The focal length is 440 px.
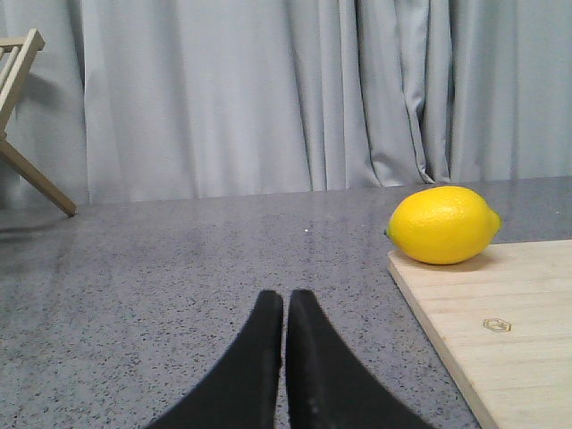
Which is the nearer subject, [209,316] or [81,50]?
[209,316]

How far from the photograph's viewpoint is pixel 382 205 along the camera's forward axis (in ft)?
2.113

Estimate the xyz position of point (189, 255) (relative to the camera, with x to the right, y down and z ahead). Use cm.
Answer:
(-11.0, 6.7, 50.1)

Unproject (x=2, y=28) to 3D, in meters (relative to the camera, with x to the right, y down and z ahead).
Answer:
(-0.439, -0.260, 0.685)

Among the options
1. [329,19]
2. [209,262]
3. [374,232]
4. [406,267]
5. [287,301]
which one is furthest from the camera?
[329,19]

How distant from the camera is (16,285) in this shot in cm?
45.0

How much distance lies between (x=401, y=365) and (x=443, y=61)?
1.758ft

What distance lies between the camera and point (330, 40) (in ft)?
2.257

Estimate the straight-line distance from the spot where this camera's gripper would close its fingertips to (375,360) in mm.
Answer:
202

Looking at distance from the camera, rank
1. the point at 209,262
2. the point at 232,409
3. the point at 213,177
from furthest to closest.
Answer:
1. the point at 213,177
2. the point at 209,262
3. the point at 232,409

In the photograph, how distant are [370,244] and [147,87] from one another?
1.433ft

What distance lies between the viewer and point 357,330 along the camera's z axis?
0.331 m

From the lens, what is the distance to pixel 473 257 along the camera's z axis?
1.309 feet

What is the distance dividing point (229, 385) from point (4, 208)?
836mm

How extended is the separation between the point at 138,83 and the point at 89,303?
0.408 metres

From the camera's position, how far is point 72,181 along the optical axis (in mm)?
743

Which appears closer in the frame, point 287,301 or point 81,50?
point 287,301

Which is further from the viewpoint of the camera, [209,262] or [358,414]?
[209,262]

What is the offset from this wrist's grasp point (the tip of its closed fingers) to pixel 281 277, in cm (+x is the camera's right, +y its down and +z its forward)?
(-0.5, 4.5, 31.0)

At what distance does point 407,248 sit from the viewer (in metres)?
0.380

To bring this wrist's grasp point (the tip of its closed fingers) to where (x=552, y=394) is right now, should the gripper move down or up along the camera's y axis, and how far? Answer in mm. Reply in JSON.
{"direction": "down", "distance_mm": 69}

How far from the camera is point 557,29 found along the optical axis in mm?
718

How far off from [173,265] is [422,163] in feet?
1.479

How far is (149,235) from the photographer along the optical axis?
576 mm

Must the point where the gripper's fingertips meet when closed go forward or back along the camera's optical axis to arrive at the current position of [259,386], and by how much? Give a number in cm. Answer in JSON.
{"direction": "back", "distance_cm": 4.5}

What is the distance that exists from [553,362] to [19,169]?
1.972ft

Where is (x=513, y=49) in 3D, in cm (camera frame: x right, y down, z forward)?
(37.1, -24.0, 72.9)
